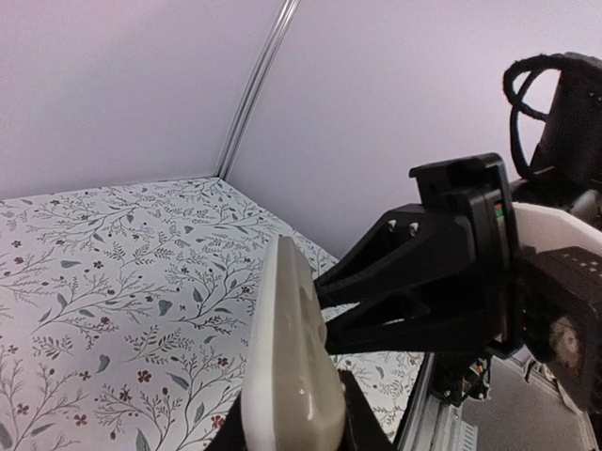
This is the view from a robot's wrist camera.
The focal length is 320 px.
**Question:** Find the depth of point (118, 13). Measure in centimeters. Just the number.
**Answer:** 43.3

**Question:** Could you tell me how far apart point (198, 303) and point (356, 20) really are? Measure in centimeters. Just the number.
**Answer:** 74.3

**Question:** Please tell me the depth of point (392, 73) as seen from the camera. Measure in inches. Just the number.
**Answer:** 27.1

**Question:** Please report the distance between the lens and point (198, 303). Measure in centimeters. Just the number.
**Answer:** 44.9

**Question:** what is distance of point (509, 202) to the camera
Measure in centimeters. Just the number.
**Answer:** 11.7

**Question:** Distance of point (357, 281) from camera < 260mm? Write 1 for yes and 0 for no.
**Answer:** 1

